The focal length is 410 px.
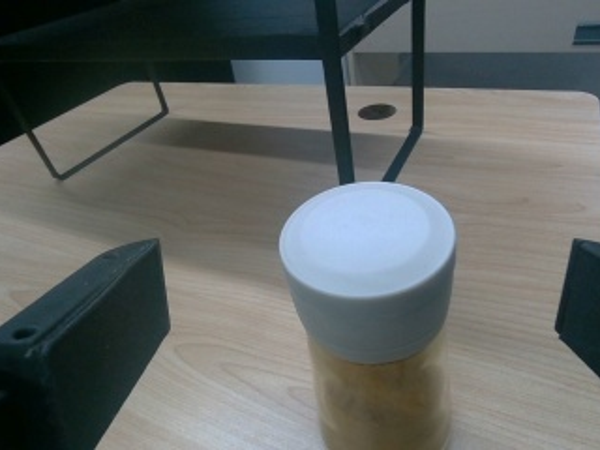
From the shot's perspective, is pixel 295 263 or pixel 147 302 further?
pixel 295 263

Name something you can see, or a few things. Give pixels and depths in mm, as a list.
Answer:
- shelf legs (342, 113): 342 mm

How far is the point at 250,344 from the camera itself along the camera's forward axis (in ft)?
1.122

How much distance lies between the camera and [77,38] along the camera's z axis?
46.8 centimetres

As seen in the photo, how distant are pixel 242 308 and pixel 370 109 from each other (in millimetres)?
422

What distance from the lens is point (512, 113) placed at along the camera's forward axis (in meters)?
0.576

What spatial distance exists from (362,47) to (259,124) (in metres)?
1.224

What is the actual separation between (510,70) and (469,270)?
5.583 feet

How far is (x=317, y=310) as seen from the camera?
0.165m

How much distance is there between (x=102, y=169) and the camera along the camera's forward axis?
65.9 centimetres

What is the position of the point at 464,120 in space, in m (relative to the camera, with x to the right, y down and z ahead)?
(0.240, -0.152, 0.581)

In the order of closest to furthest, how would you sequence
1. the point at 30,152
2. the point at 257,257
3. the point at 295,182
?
1. the point at 257,257
2. the point at 295,182
3. the point at 30,152

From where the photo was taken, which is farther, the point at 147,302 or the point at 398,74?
the point at 398,74

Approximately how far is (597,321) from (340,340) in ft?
0.344

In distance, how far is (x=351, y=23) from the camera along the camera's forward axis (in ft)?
1.045

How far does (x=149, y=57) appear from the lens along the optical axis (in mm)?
402

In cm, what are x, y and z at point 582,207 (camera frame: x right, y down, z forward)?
(28.7, -1.8, 39.6)

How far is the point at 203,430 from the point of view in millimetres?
291
